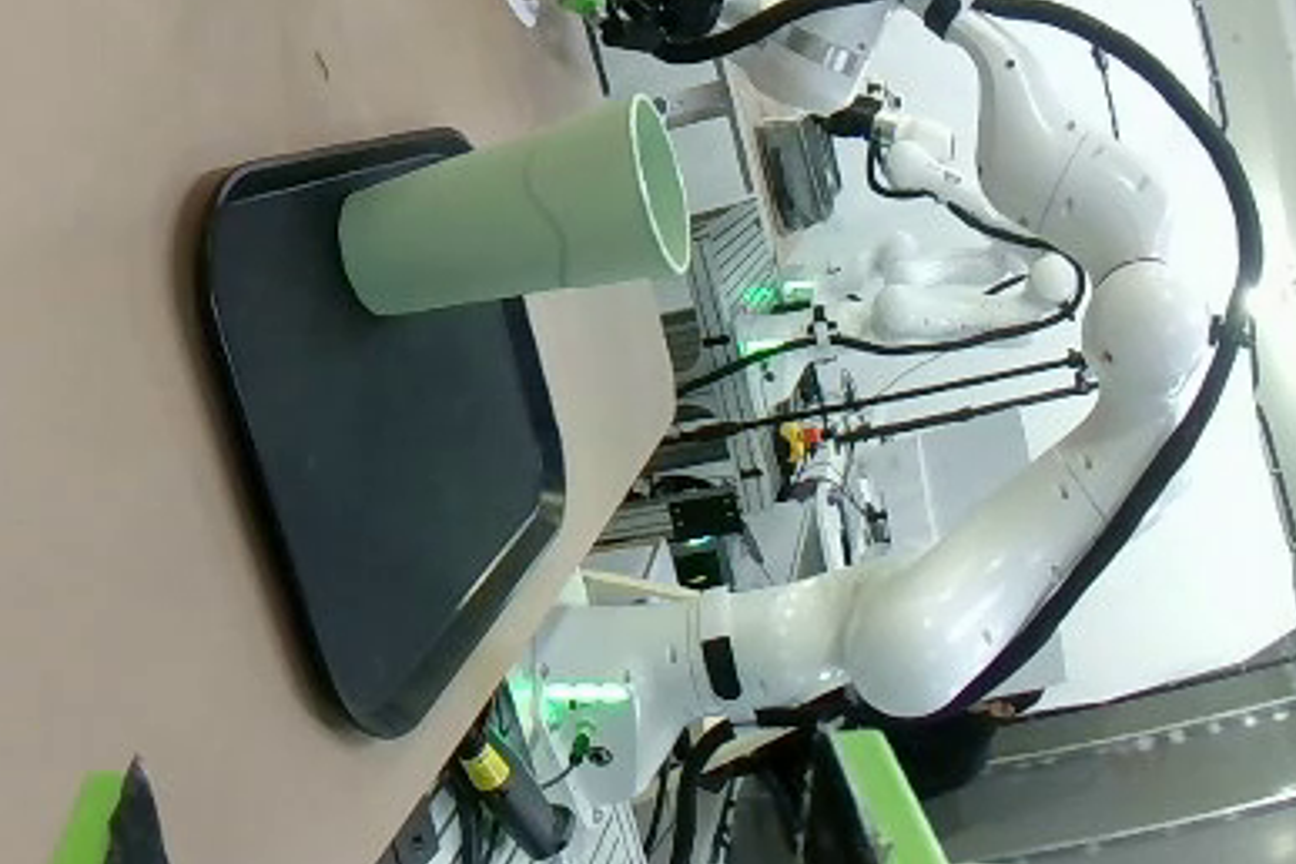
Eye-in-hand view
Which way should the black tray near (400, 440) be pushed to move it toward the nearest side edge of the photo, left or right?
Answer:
left
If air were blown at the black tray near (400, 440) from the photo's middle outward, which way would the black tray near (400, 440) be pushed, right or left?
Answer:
left
